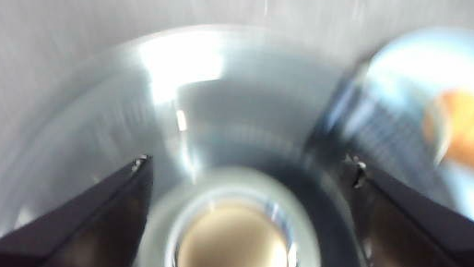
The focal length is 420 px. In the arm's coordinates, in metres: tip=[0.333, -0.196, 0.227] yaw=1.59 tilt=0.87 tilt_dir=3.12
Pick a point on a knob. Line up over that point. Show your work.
Knob: pixel (228, 258)
Where the gripper would land: (245, 191)
Offset right in the picture ≈ -0.006 m
Offset up in the picture ≈ -0.024 m
Picture right, in the arm's axes = (cos(yaw), sin(yaw)) = (cos(1.59), sin(1.59)) = (-0.019, 1.000)
Picture up, in the arm's axes = (-sin(yaw), cos(yaw)) = (-1.000, -0.019)
Move = offset right × picture right + offset up × picture up = -0.006 × (-0.019, 1.000) + (-0.024) × (-1.000, -0.019) = (0.024, -0.006) m
New position = tip + move = (0.333, -0.196) + (0.024, -0.006) = (0.357, -0.202) m
Length of the move = √(0.024² + (-0.006)²) = 0.025 m
Lined up before the move (within 0.02 m)? 0.025 ≥ 0.02, so no
